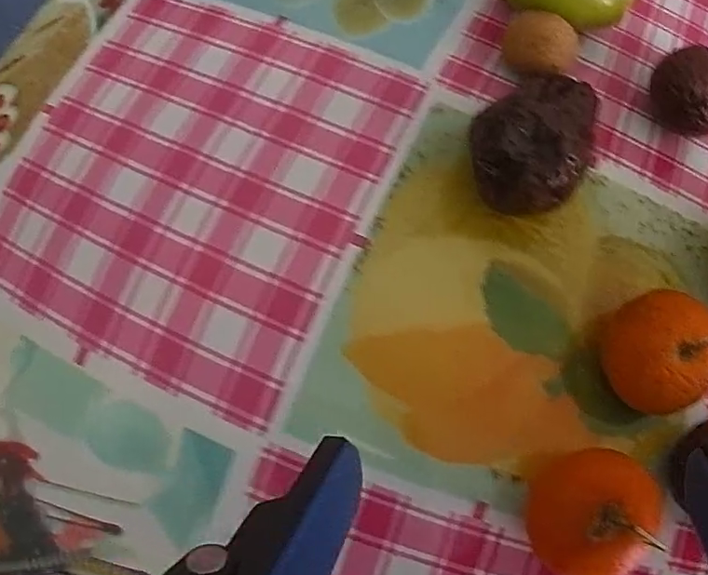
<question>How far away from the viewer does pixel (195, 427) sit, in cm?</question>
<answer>15.4cm</answer>
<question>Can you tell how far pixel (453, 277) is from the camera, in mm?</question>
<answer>168mm</answer>
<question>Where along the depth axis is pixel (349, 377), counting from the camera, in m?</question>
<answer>0.159m</answer>
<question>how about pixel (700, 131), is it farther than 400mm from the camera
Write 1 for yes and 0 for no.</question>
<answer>0</answer>
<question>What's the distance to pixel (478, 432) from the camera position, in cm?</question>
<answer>15.5cm</answer>
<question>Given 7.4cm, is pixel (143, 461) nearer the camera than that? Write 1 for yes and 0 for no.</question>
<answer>0</answer>
